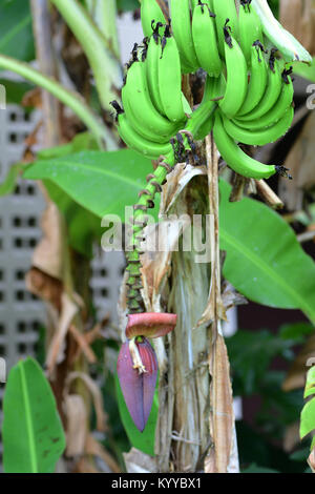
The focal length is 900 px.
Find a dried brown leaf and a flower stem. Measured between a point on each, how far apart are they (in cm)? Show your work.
Dried brown leaf: pixel (221, 411), depth: about 165.8 cm
Flower stem: pixel (139, 231), depth: about 130.2 cm
Gap across the image: about 35.5 cm
Depth gap = 165.8 - 130.2 = 35.6 cm
Straight-line distance = sqrt(gap across the image^2 + depth gap^2) = sqrt(35.5^2 + 35.6^2) = 50.3 cm
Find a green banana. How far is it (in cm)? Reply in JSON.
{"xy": [170, 79], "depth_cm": 144.5}
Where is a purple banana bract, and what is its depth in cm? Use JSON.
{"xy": [141, 362], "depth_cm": 134.8}
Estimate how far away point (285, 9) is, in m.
2.20
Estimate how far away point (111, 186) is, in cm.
221.8
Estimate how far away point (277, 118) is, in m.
1.50
